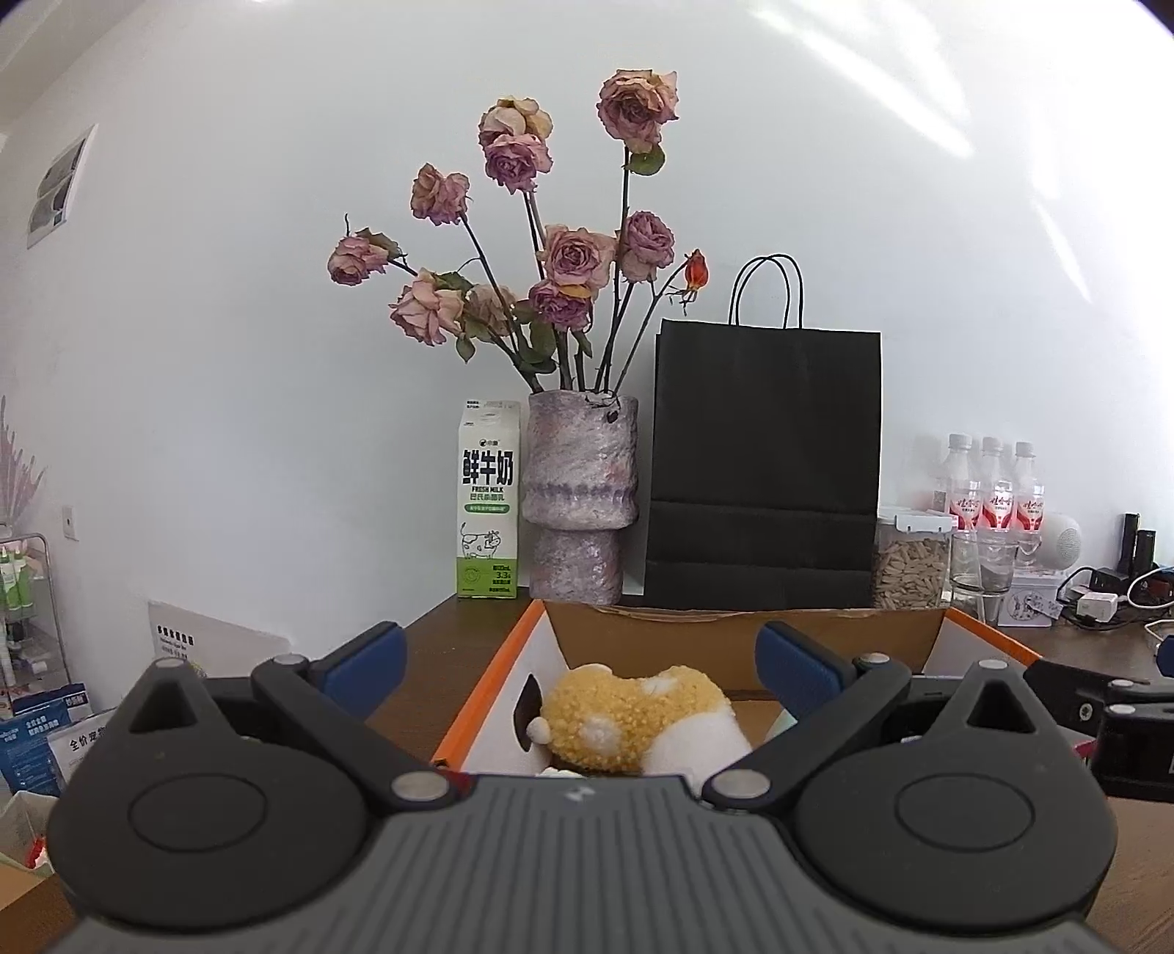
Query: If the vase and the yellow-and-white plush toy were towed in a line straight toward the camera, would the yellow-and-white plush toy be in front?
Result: Yes.
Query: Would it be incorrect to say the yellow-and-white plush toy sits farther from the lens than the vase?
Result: Yes.
